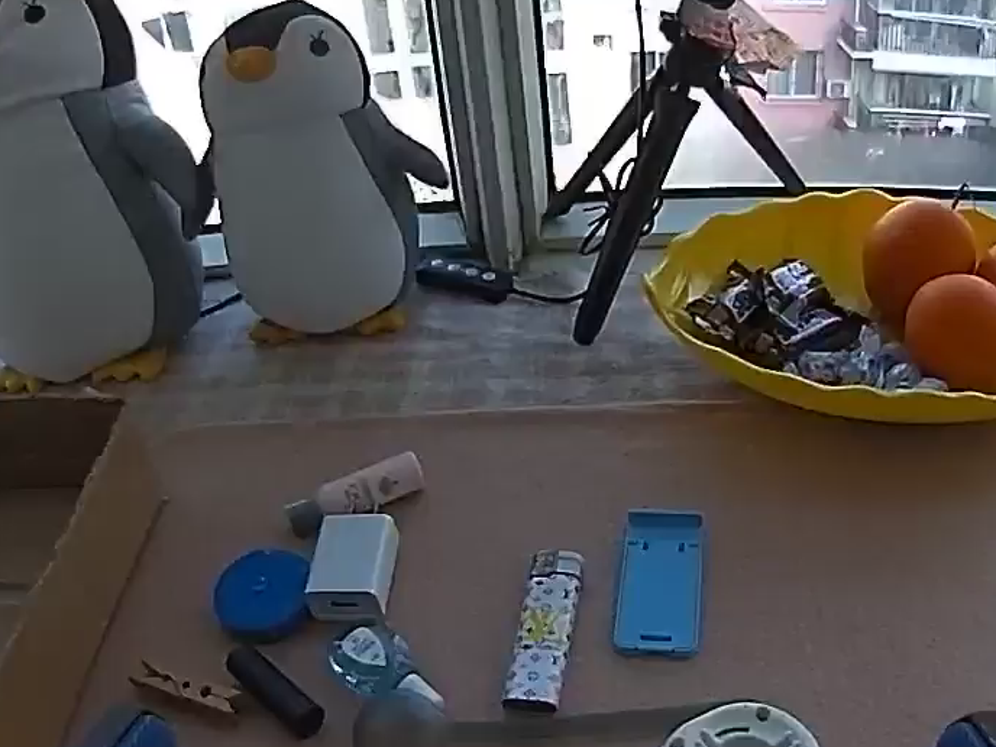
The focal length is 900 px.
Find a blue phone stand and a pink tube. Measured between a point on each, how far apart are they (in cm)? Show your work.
Blue phone stand: at (660, 582), depth ~ 39.9 cm
Pink tube: at (361, 491), depth ~ 43.9 cm
Difference across the image ~ 14.9 cm
Depth difference = 43.9 - 39.9 = 4.0 cm
Distance = sqrt(difference across the image**2 + depth difference**2) = sqrt(14.9**2 + 4.0**2) = 15.4 cm
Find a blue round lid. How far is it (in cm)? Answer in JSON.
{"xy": [262, 594], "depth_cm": 39.9}
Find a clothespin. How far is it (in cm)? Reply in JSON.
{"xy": [187, 691], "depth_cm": 36.2}
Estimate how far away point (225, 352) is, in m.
0.57
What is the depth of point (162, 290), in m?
0.55
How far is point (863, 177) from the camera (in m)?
0.62
